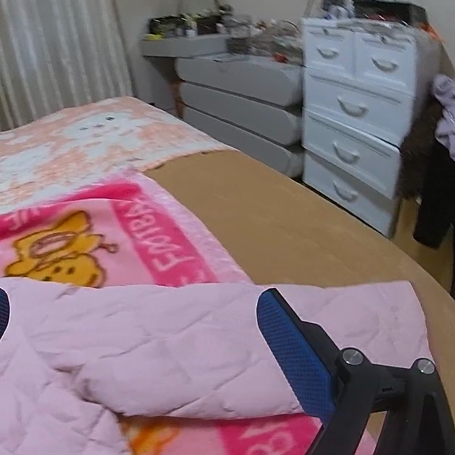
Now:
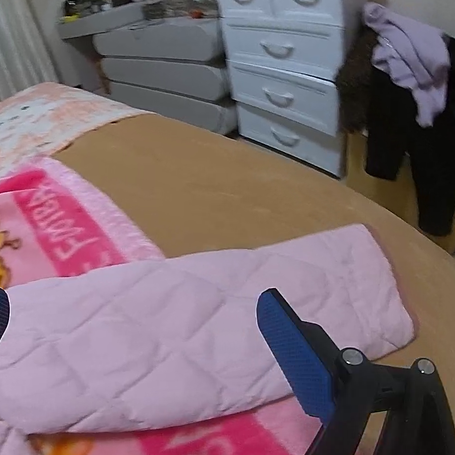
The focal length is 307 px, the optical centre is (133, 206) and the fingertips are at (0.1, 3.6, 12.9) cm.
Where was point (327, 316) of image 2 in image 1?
[375, 347]
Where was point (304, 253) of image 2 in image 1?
[363, 297]
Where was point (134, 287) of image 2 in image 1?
[232, 303]
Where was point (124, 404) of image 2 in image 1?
[221, 395]
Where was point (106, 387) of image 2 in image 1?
[207, 381]
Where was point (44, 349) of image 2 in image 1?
[153, 344]
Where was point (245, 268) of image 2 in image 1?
[318, 302]
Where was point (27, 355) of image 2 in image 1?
[136, 347]
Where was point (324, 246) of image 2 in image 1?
[378, 294]
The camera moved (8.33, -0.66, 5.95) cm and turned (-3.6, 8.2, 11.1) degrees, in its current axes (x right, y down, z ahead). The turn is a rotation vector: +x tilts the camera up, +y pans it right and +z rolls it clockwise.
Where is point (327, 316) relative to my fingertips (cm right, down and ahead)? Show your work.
In image 1: (375, 347)
Lens distortion: too large to triangulate
Depth by eye: about 21.2 cm
Right of the camera: about 16.6 cm
Down from the camera: about 9.4 cm
From the fingertips = (right, down, depth) - fingertips = (16.6, 9.4, 21.2) - (0.1, 3.6, 12.9) = (16.5, 5.8, 8.3) cm
Between the fingers? no
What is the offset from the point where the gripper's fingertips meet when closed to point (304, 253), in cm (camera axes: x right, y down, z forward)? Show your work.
In image 1: (363, 297)
Lens distortion: too large to triangulate
Depth by eye: about 27.6 cm
Right of the camera: about 17.4 cm
Down from the camera: about 4.8 cm
From the fingertips = (right, down, depth) - fingertips = (17.4, 4.8, 27.6) - (0.1, 3.6, 12.9) = (17.3, 1.2, 14.7) cm
Between the fingers? no
